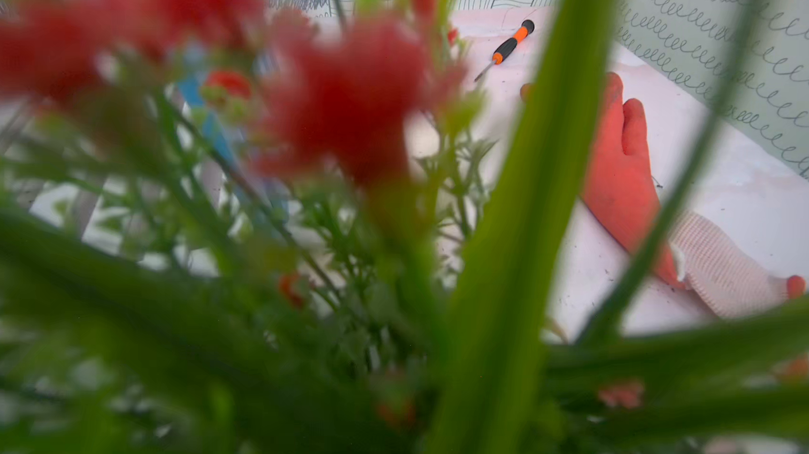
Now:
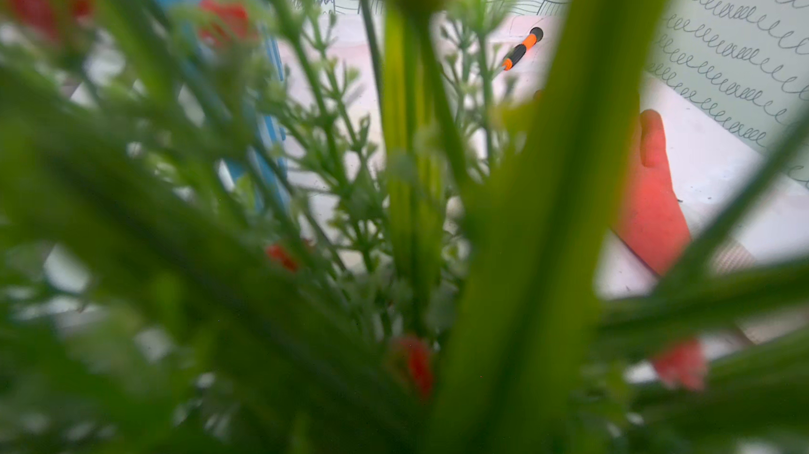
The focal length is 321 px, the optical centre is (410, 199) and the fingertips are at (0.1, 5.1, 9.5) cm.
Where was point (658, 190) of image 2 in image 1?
[636, 178]
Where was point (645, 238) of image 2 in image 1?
[621, 222]
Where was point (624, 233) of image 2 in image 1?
[602, 217]
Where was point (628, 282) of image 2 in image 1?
[605, 264]
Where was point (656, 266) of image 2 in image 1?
[630, 246]
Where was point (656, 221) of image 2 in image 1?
[632, 207]
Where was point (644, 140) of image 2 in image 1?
[625, 128]
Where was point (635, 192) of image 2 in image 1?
[613, 180]
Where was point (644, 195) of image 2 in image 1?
[622, 182]
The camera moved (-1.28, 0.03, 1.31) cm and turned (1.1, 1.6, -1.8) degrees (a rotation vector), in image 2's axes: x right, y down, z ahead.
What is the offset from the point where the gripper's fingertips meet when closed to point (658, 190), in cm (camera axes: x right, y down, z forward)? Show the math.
Match in image 1: (636, 178)
Lens distortion: small
With the camera's turn undone = (636, 178) rotated by (-1.1, -1.6, 1.8) degrees = (623, 191)
Disparity in x = 623 - 658 = -35 px
Pixels from centre = 623 - 410 = 213 px
Depth = (focal length * move right - pixels from centre * move ahead) / disparity = (321 * (-1.28) - 213 * 1.31) / (-35) = (-410.88 - 279.03) / (-35) = -689.91 / (-35) = 19.7 cm
Right of the camera = (x - centre x) * depth / focal length = (658 - 410) * 19.7 / 321 = 15.2 cm
Down from the camera = (y - centre y) * depth / focal length = (190 - 199) * 19.7 / 321 = -0.6 cm
From the fingertips = (right, down, depth) - fingertips = (15.2, -0.6, 19.7) - (0.1, 5.1, 9.5) = (15.1, -5.7, 10.2) cm
Between the fingers? no
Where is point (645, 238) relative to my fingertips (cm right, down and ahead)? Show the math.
Match in image 1: (621, 222)
Lens distortion: small
With the camera's turn undone = (621, 222) rotated by (-1.1, -1.6, 1.8) degrees = (608, 234)
Disparity in x = 608 - 645 = -37 px
Pixels from centre = 608 - 410 = 198 px
Depth = (focal length * move right - pixels from centre * move ahead) / disparity = (321 * (-1.28) - 198 * 1.31) / (-37) = (-410.88 - 259.38) / (-37) = -670.26 / (-37) = 18.1 cm
Right of the camera = (x - centre x) * depth / focal length = (645 - 410) * 18.1 / 321 = 13.3 cm
Down from the camera = (y - centre y) * depth / focal length = (238 - 199) * 18.1 / 321 = 2.2 cm
From the fingertips = (right, down, depth) - fingertips = (13.3, 2.2, 18.1) - (0.1, 5.1, 9.5) = (13.2, -2.9, 8.6) cm
Between the fingers? no
